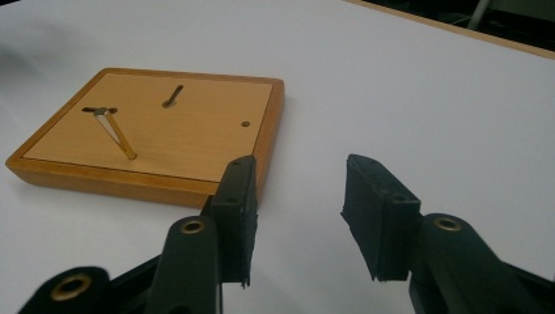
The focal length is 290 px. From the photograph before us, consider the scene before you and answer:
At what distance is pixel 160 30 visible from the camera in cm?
35.2

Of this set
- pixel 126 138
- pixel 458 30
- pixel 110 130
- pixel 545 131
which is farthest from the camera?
pixel 458 30

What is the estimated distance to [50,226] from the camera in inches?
7.12

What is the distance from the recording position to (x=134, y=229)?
7.02 inches

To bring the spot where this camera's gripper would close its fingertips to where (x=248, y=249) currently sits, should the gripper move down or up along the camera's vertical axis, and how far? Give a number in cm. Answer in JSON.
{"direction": "down", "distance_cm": 1.8}

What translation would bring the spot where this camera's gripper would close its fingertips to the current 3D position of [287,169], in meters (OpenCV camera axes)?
(-0.001, 0.003, 0.093)

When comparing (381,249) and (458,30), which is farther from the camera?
(458,30)

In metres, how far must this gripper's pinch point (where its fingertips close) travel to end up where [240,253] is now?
0.047

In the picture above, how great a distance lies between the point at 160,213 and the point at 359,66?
0.762ft

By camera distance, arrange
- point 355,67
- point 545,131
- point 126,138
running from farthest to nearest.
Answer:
point 355,67 → point 545,131 → point 126,138

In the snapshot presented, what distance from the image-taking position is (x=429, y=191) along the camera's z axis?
0.630 feet

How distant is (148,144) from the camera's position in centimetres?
19.5

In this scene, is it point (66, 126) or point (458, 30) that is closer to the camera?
point (66, 126)

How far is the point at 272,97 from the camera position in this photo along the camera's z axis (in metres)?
0.224

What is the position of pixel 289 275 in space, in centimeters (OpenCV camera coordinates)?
(0.7, 6.6, 15.7)

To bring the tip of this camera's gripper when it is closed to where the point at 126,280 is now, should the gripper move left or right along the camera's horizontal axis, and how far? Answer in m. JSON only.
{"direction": "left", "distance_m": 0.042}

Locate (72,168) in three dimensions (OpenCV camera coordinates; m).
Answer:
(-0.133, 0.007, 0.183)

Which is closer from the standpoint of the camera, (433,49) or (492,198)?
(492,198)

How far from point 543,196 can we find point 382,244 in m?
0.190

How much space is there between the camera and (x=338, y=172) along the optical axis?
20.3 cm

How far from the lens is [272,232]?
174mm

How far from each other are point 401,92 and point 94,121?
0.259 meters

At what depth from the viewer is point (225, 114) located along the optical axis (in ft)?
0.698

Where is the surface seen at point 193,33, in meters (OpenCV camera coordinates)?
(-0.102, -0.151, 0.346)

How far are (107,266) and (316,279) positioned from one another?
4.69 inches

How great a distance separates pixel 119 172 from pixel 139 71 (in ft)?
0.389

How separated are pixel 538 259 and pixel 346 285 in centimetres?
11.4
